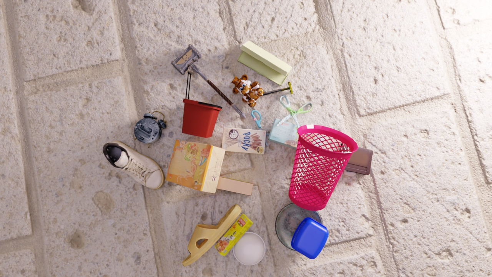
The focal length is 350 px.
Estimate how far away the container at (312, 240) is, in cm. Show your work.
Edges: (318, 222), (300, 253)
Actual span across the line of sight ≈ 11.3 cm
Apparent span = sqrt((318 - 300)^2 + (253 - 222)^2) = 36 px
Depth = focal length * actual span / apparent span = 350 * 11.3 / 36 = 109.9 cm
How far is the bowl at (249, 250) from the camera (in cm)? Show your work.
Edges: (261, 237), (239, 262)
Actual span across the line of sight ≈ 11.0 cm
Apparent span = sqrt((261 - 239)^2 + (262 - 237)^2) = 33 px
Depth = focal length * actual span / apparent span = 350 * 11.0 / 33 = 116.7 cm
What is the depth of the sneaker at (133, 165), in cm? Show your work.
Edges: (103, 145), (164, 182)
Actual span across the line of sight ≈ 23.7 cm
Apparent span = sqrt((164 - 103)^2 + (182 - 145)^2) = 71 px
Depth = focal length * actual span / apparent span = 350 * 23.7 / 71 = 116.8 cm
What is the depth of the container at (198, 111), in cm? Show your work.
Edges: (191, 74), (182, 126)
Actual span across the line of sight ≈ 17.8 cm
Apparent span = sqrt((191 - 182)^2 + (126 - 74)^2) = 53 px
Depth = focal length * actual span / apparent span = 350 * 17.8 / 53 = 117.5 cm
